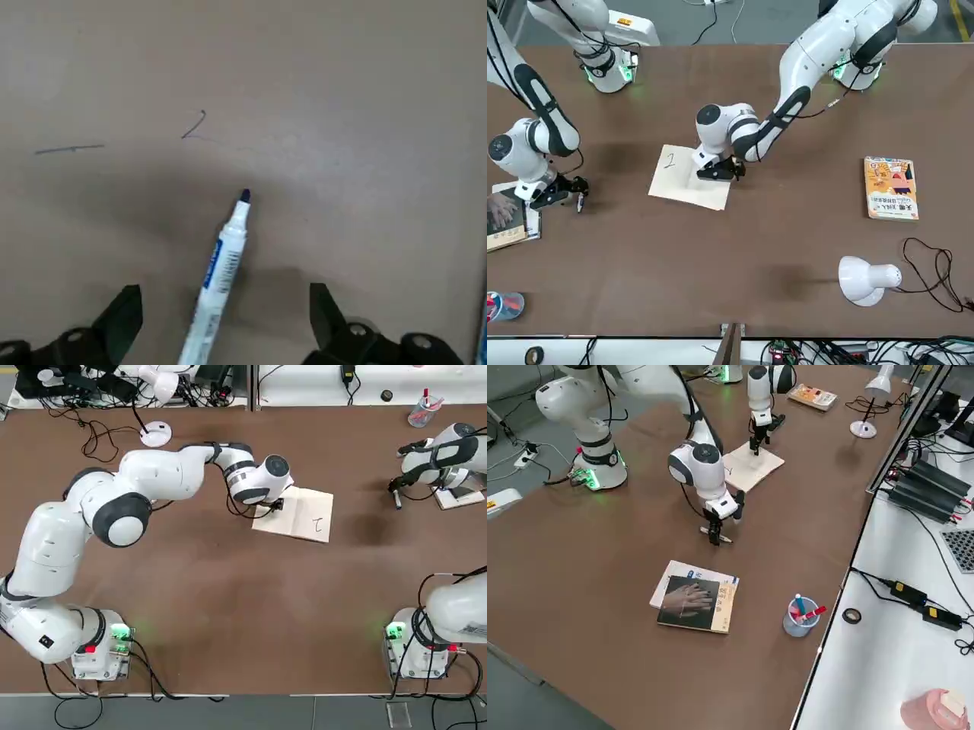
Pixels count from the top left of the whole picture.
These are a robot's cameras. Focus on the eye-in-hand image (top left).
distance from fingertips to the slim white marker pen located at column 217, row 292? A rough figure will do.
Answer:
1 centimeter
